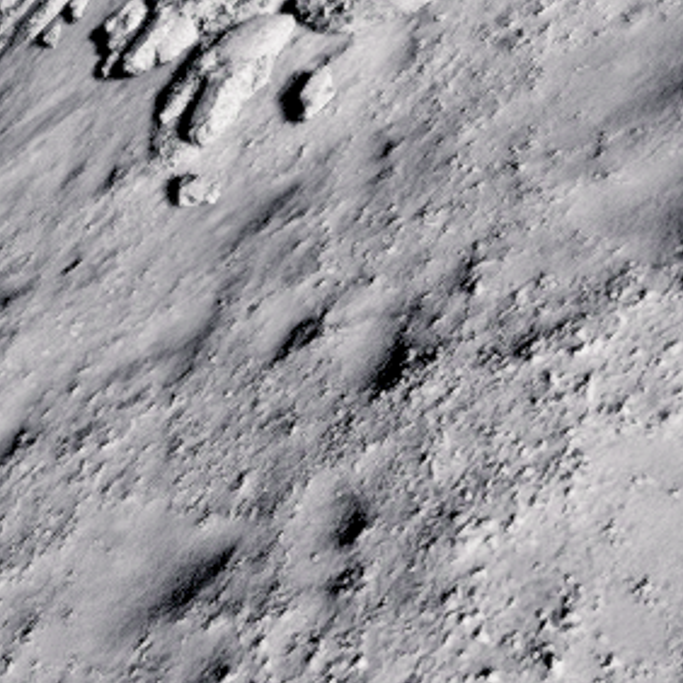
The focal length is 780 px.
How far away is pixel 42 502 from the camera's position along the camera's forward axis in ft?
22.3

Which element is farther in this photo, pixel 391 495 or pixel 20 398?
pixel 20 398

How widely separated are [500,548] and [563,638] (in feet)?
2.09

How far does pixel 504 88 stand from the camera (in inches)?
307

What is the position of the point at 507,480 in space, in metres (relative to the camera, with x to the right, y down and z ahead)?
(1.02, 0.91, 5.14)

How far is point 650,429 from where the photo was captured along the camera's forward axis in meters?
5.01

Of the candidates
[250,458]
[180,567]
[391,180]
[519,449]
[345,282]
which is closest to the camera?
[519,449]

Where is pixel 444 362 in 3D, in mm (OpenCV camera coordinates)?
(716, 176, 5966)

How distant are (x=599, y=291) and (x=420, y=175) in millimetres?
2356

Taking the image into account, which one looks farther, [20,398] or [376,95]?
[376,95]

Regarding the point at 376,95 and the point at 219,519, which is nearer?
the point at 219,519

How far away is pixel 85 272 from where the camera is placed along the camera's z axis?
30.2 ft

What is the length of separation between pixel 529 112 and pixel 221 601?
16.4 ft

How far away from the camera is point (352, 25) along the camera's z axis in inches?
369

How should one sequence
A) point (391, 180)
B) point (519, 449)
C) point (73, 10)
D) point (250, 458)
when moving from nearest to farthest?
1. point (519, 449)
2. point (250, 458)
3. point (391, 180)
4. point (73, 10)

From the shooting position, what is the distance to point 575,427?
205 inches

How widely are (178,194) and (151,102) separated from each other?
2385mm

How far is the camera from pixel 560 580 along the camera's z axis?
4.62 m

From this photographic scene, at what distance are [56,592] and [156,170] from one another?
5689 mm

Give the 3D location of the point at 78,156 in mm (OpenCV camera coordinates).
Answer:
(-3900, -2703, 11141)

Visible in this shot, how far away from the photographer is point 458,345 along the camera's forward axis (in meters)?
6.01

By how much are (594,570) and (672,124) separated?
3.66 meters

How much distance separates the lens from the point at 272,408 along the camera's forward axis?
6.41 meters
